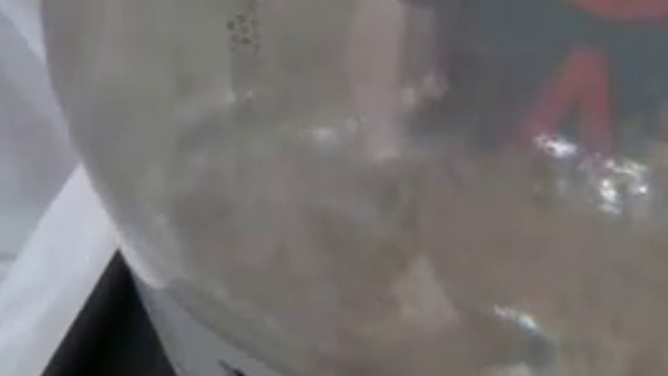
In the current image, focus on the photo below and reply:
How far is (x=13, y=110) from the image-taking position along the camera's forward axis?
26.7cm

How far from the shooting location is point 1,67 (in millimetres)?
273

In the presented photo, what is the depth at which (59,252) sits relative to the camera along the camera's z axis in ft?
0.694

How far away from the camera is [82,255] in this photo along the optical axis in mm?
210
